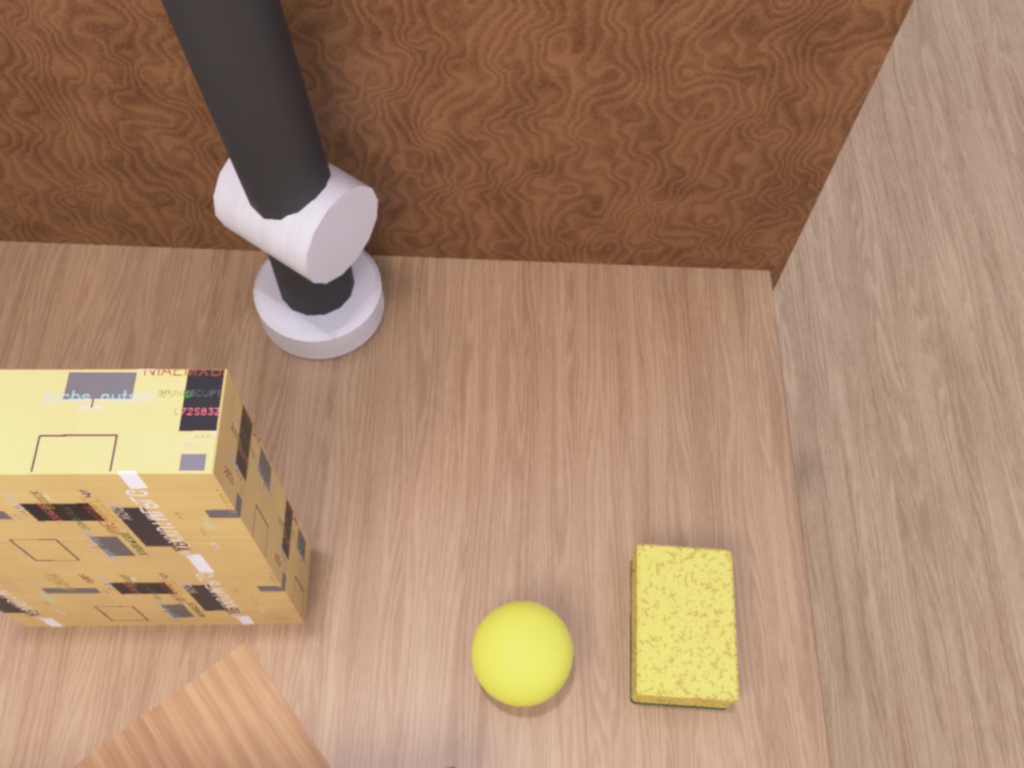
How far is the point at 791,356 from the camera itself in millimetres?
1694

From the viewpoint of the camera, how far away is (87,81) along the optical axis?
65.5 cm

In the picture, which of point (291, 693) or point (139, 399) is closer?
point (139, 399)

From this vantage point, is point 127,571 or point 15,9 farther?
point 15,9

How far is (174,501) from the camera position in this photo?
0.47 meters

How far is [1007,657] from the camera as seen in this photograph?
1.46m

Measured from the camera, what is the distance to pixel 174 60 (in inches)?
25.06

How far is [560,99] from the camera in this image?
0.66 meters

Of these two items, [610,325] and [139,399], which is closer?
[139,399]

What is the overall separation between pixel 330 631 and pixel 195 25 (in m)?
0.40

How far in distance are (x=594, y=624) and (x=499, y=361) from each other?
221mm

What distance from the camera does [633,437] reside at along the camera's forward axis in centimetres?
75.0

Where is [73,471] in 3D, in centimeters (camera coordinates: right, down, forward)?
(-19.7, 3.9, 43.7)

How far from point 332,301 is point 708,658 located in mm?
375

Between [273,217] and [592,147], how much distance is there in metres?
0.23

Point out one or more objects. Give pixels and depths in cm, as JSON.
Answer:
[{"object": "box", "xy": [141, 503], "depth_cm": 47.0}, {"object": "sponge", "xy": [682, 627], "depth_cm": 64.6}]

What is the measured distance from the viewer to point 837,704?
1417 mm

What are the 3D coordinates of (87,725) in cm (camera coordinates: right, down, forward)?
(-27.9, 22.4, 63.8)
